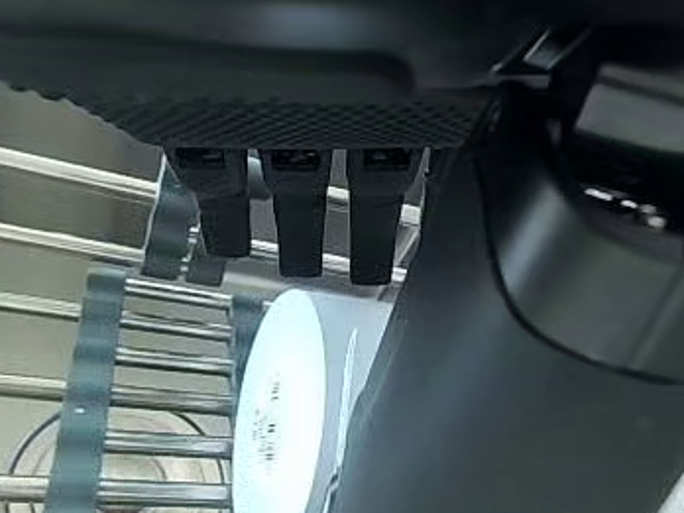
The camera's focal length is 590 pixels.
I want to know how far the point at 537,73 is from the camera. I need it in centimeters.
6.0
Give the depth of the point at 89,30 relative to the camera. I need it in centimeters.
5.6
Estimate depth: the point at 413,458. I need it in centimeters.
7.6
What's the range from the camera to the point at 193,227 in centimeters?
21.2
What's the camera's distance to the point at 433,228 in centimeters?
7.3
